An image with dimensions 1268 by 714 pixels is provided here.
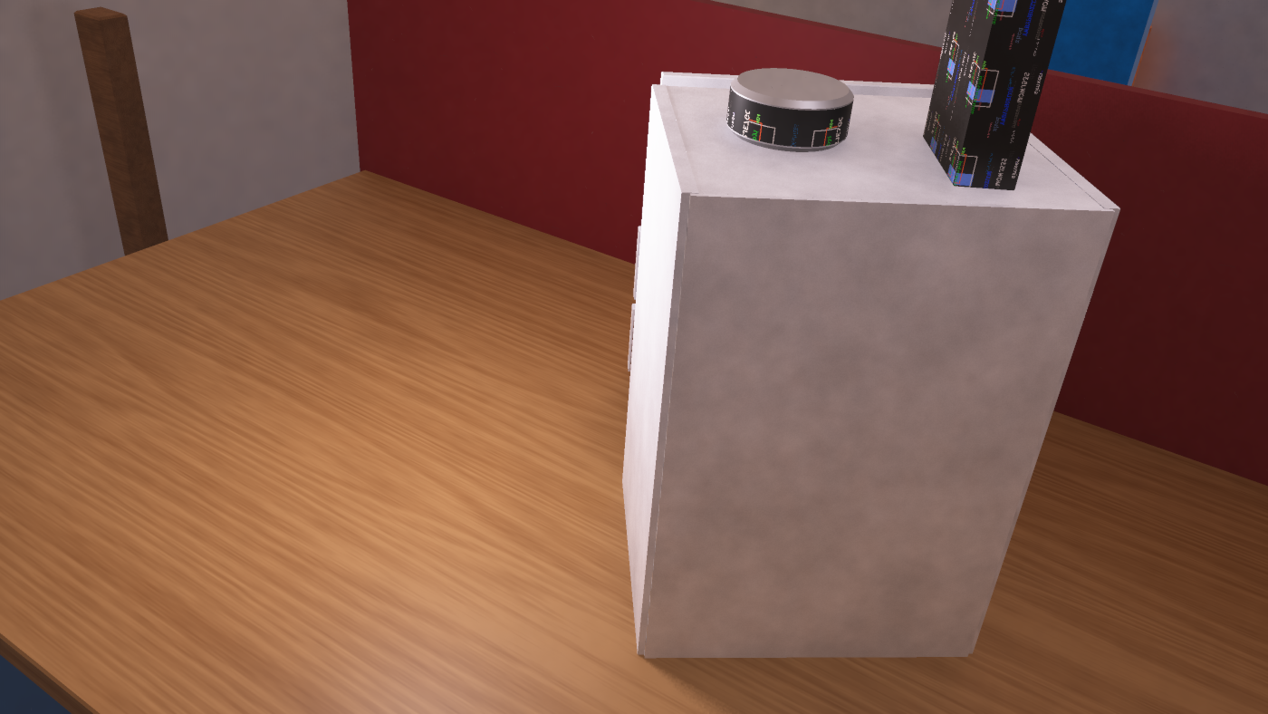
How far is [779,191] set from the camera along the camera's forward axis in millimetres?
627

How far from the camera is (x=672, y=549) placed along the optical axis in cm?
75.6

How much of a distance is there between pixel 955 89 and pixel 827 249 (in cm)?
14.2

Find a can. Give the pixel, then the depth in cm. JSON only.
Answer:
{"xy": [789, 110], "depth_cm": 67.3}

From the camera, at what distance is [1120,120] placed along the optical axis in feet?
3.305

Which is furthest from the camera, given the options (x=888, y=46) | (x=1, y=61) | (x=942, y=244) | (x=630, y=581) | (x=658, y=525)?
(x=1, y=61)

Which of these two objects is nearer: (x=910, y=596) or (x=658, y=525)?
(x=658, y=525)

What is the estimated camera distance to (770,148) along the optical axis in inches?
27.25

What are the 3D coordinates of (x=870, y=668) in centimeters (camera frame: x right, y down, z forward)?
(18.9, 24.9, 82.0)

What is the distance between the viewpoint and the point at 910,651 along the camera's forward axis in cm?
83.0

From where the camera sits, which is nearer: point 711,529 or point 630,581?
point 711,529

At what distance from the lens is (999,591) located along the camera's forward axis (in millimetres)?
907

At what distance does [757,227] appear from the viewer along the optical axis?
626mm

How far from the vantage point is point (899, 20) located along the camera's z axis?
385.3 cm

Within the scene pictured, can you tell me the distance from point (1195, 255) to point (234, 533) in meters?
0.954

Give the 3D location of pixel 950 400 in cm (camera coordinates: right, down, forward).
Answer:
(21.7, 3.0, 70.3)

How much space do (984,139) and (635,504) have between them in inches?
15.99

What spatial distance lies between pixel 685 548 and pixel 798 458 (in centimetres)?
11.1
